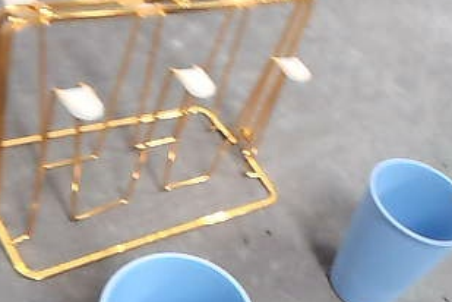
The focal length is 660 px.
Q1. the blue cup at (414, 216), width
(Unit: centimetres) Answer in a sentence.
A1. The real-world width of the blue cup at (414, 216) is close to 6.9cm.

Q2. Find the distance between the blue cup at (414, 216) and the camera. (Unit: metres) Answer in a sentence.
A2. In this image, the depth of the blue cup at (414, 216) is roughly 0.505m.

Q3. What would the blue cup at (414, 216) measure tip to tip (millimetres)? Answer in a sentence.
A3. The true length of the blue cup at (414, 216), not its pixel size, is 123mm.

